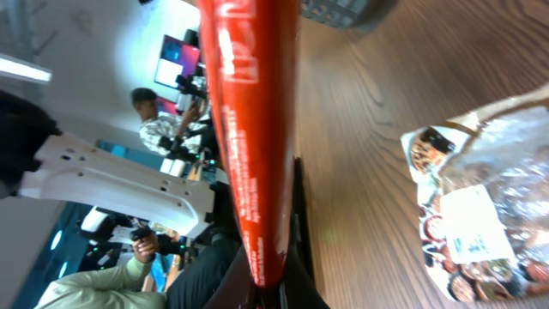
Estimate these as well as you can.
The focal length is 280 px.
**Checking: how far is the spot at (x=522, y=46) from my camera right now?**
228 millimetres

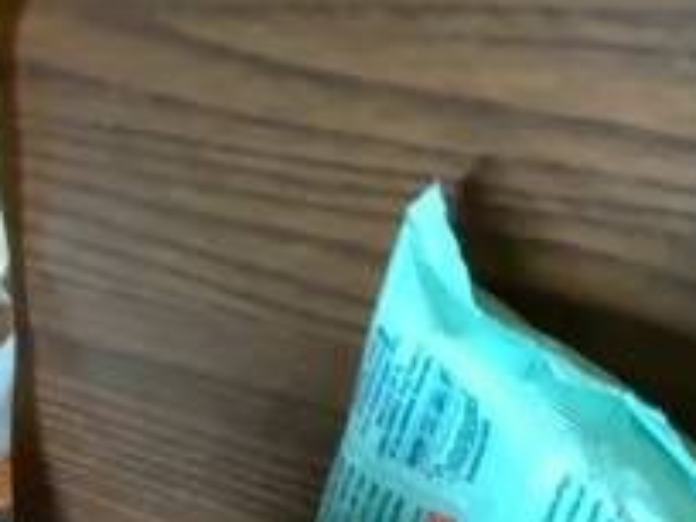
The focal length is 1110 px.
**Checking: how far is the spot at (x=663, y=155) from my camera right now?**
160 millimetres

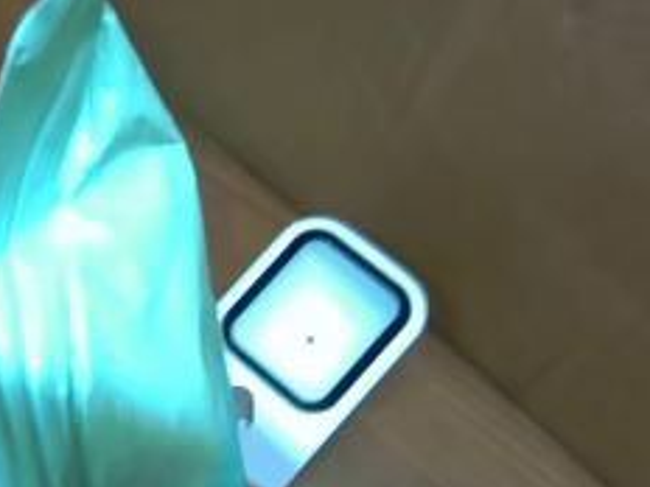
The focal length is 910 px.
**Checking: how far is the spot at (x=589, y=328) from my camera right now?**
509 millimetres

